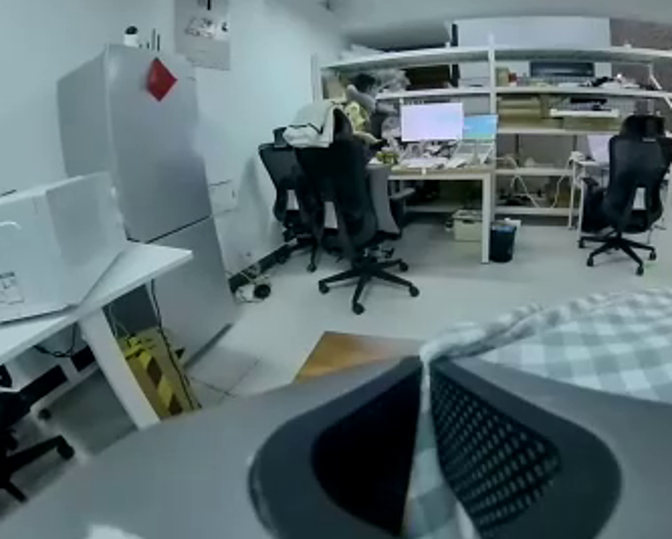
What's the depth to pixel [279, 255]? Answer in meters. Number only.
2.48
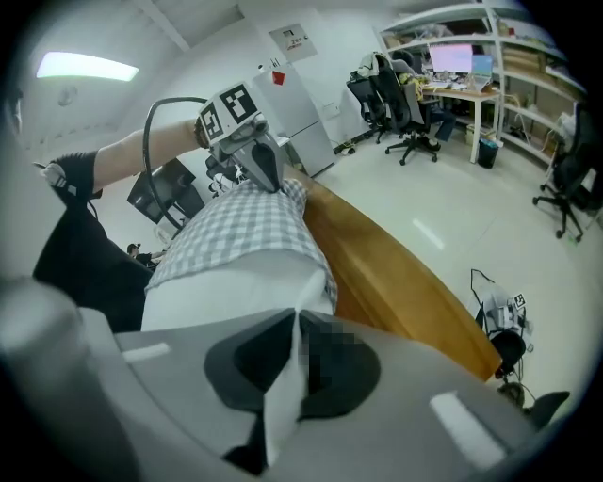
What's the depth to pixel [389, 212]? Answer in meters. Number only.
1.04
